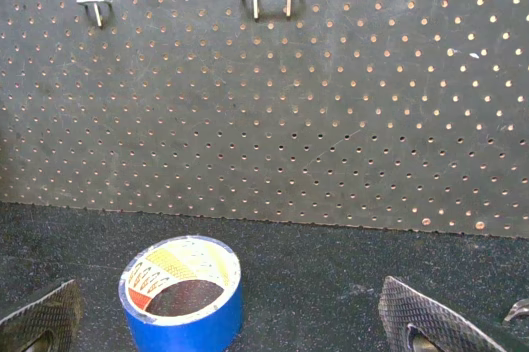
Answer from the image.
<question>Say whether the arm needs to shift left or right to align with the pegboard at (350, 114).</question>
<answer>right</answer>
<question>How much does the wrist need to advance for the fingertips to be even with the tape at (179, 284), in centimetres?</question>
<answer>14.9</answer>
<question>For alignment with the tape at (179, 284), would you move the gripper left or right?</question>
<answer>left</answer>
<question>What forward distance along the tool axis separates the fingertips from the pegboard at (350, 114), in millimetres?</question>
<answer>235</answer>
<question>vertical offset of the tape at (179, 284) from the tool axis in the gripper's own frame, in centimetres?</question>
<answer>15.3 down</answer>
